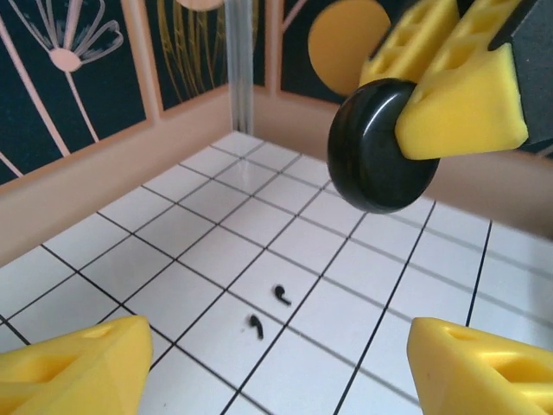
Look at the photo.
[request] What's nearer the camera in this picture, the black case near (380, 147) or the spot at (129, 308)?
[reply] black case near (380, 147)
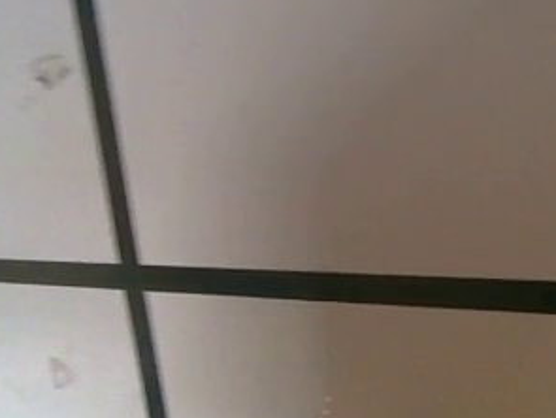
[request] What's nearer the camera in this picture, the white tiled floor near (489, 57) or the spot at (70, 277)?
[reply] white tiled floor near (489, 57)
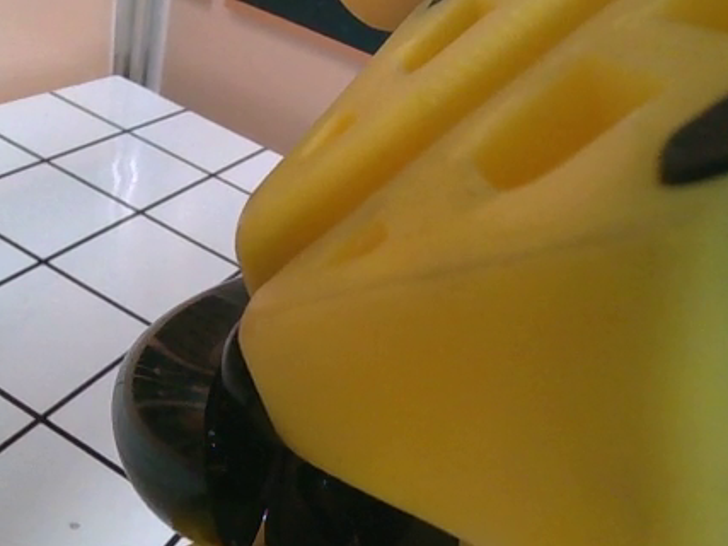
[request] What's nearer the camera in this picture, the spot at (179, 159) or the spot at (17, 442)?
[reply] spot at (17, 442)
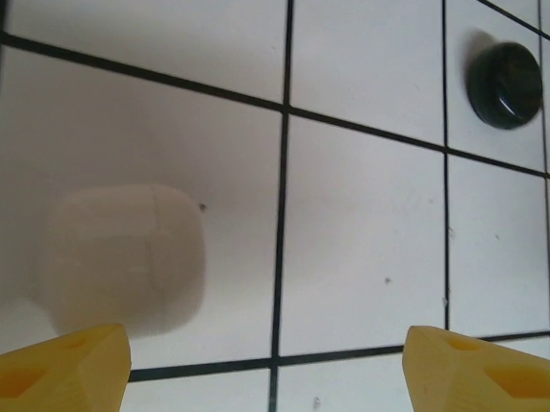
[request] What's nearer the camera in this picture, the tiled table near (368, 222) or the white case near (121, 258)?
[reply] white case
